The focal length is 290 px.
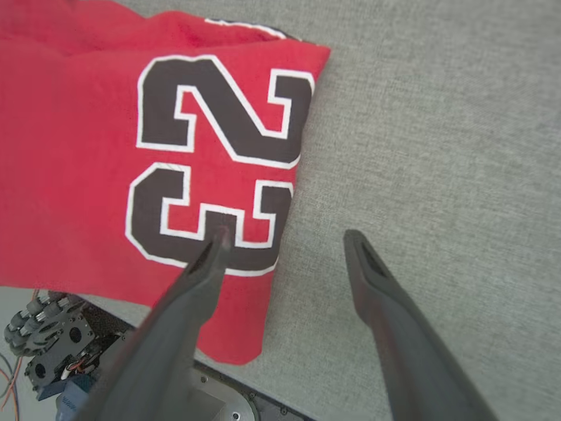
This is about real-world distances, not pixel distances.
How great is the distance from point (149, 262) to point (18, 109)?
119 mm

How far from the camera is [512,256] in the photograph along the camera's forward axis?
122mm

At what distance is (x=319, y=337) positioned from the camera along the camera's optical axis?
149 millimetres

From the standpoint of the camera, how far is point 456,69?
0.123 m

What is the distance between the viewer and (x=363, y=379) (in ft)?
0.474

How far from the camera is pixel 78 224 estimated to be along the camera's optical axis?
14.9cm

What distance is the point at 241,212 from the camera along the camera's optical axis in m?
0.125

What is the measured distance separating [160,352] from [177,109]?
10.0 cm

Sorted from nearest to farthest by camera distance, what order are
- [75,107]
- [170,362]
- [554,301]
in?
1. [170,362]
2. [554,301]
3. [75,107]

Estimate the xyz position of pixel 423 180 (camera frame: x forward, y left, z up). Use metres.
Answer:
(0.128, -0.064, 0.013)

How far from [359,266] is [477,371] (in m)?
0.092

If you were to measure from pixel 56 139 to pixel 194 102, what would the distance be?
87 millimetres

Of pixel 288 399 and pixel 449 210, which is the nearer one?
pixel 449 210

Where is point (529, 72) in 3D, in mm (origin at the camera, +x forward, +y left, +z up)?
(116, -104, 58)

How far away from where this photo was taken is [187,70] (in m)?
0.123

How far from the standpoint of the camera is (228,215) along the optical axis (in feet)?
0.410

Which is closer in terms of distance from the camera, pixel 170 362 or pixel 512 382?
pixel 170 362

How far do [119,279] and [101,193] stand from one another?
0.048 metres

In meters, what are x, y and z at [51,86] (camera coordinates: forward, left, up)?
(0.145, 0.122, 0.066)

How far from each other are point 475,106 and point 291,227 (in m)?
0.098

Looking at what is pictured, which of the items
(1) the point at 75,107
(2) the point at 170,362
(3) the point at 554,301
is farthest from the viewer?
(1) the point at 75,107

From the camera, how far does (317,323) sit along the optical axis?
14.8cm

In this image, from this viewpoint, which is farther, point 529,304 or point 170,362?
point 529,304
